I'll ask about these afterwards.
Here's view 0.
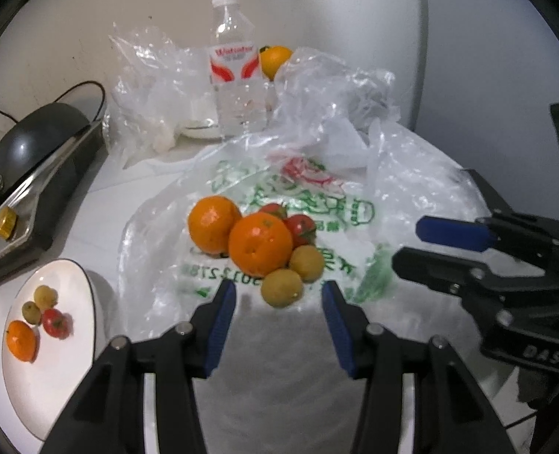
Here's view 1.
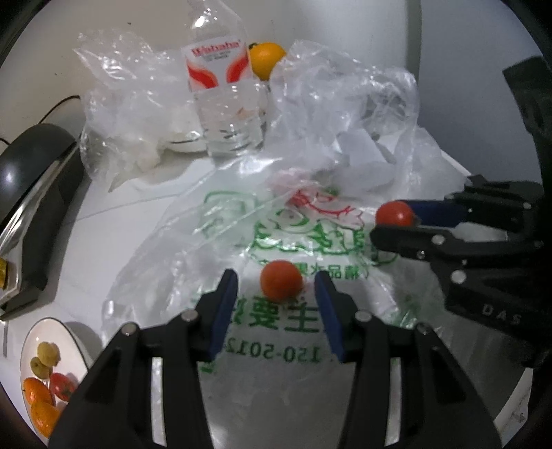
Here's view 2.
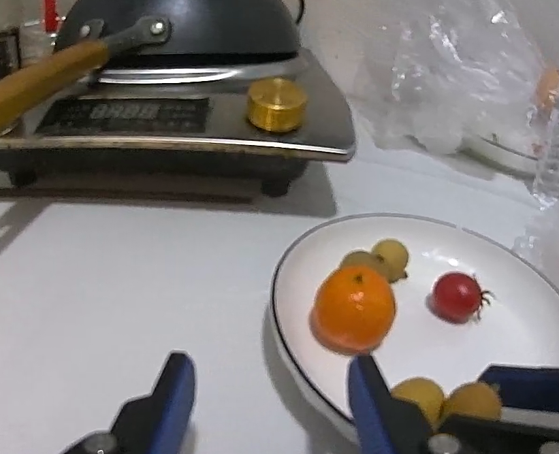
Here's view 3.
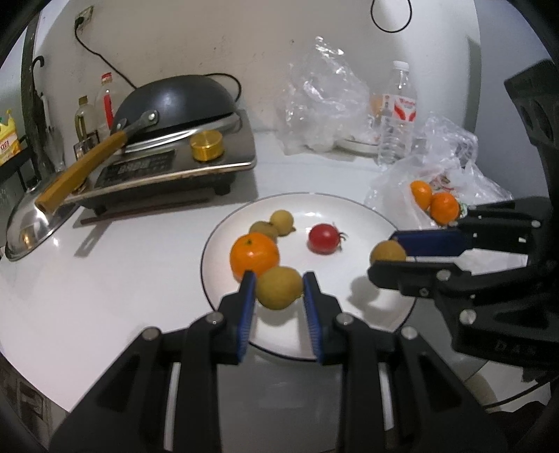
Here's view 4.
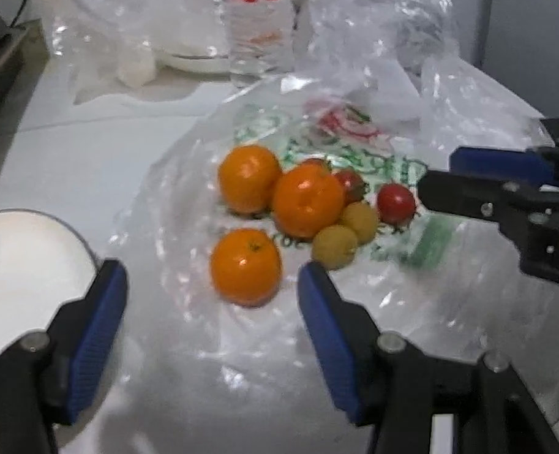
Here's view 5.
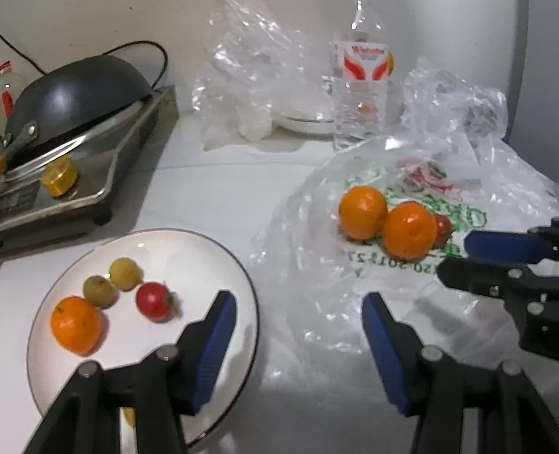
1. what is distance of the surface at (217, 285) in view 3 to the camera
14.9 cm
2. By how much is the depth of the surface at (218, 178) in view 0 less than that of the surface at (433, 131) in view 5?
4.8 cm
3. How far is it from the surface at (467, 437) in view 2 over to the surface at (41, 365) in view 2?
18.9 cm
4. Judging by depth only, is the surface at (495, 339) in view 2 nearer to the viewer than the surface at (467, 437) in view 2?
no
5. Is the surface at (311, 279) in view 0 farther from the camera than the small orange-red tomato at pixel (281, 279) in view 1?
yes
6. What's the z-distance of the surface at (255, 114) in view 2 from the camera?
26.6 cm
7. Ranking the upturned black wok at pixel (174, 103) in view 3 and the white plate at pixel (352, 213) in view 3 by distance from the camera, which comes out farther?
the upturned black wok
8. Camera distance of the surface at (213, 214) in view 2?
30.7 cm
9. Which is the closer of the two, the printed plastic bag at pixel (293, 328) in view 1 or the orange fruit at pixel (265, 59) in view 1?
the printed plastic bag
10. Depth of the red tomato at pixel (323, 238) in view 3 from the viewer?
18.3 cm
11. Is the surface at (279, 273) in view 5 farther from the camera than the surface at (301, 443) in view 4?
yes
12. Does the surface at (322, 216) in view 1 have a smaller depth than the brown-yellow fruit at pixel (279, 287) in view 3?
no
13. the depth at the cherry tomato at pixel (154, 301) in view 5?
16.7 cm
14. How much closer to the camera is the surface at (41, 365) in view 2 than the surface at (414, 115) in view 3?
12.9 cm
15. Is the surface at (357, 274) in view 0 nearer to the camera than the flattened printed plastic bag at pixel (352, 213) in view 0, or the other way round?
the surface at (357, 274) in view 0
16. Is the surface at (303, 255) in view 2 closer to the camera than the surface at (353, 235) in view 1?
no
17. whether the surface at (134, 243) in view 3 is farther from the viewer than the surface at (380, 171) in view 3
no
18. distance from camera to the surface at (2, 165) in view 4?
29.7 cm
